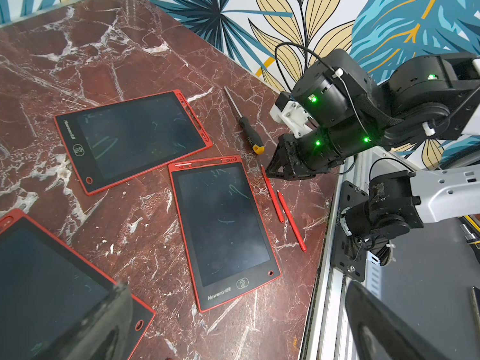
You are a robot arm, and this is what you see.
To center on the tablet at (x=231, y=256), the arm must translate left.
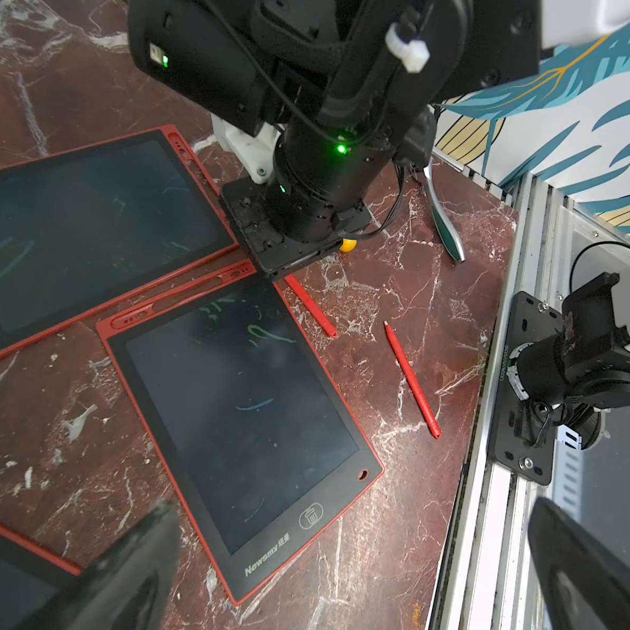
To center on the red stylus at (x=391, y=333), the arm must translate right.
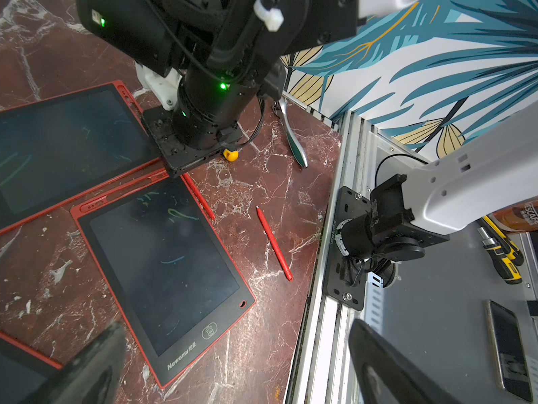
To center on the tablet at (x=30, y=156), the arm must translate left.
